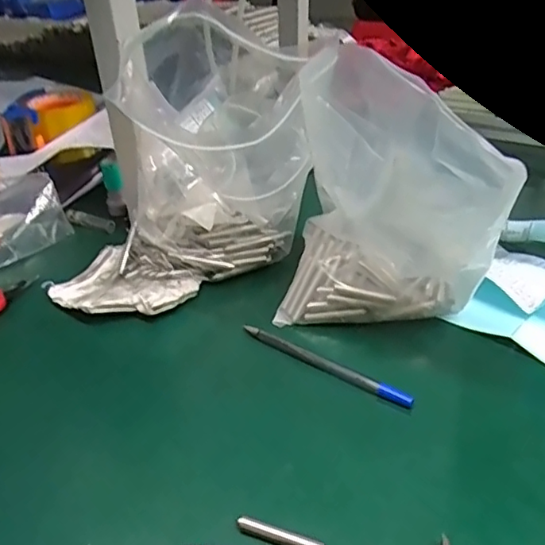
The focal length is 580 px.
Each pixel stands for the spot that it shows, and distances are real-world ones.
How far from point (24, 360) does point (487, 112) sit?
25.83 inches

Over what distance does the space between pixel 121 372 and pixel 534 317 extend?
0.34m

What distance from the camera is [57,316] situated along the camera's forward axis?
1.621ft

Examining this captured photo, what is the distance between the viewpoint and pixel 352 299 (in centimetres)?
45.2

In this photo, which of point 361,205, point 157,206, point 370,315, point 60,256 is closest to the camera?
point 361,205

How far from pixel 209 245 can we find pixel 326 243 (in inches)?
4.30

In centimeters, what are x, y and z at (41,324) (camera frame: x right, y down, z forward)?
(-19.6, 4.4, 48.8)

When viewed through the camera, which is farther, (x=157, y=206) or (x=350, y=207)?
(x=157, y=206)

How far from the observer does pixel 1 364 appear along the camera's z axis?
0.47 metres

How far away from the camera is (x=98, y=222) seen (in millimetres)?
618

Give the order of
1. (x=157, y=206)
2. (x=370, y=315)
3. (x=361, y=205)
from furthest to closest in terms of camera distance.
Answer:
1. (x=157, y=206)
2. (x=370, y=315)
3. (x=361, y=205)

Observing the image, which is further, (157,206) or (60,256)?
(60,256)

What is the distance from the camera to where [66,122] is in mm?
848

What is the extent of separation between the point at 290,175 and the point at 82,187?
0.34m

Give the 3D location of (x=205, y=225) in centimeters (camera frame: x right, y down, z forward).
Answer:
(-5.7, -4.0, 48.9)

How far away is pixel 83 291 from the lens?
1.668 feet

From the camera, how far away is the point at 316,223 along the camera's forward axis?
49.7 cm

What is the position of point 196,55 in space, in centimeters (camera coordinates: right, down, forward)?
(-5.7, -16.4, 43.6)

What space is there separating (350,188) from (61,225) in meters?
0.35

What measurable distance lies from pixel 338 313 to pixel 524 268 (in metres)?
0.17

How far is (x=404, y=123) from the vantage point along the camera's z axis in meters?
0.39

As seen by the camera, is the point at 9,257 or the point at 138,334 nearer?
the point at 138,334

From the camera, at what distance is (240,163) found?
0.46m
